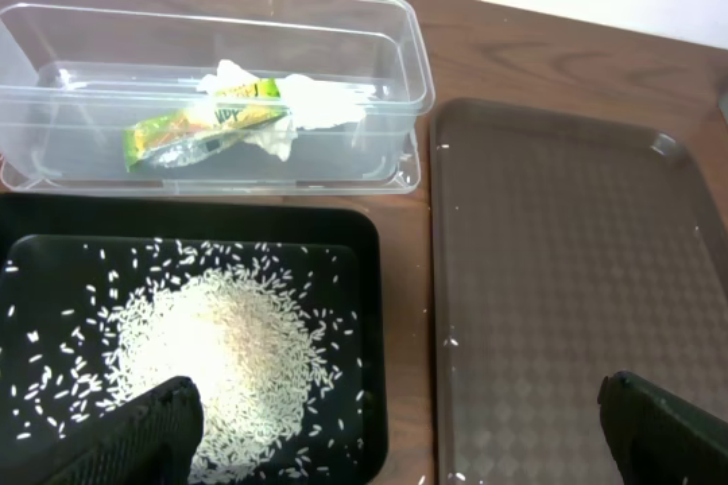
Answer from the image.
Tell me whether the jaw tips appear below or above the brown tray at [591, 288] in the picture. below
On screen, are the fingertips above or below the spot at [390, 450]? above
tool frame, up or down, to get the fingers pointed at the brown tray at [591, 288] down
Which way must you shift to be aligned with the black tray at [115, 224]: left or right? left
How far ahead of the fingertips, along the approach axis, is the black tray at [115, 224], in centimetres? 21.8 centimetres
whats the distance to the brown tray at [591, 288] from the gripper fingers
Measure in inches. 13.2 inches
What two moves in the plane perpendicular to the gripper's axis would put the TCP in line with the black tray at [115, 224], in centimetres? left by 20.6 centimetres and down by 5.4 centimetres
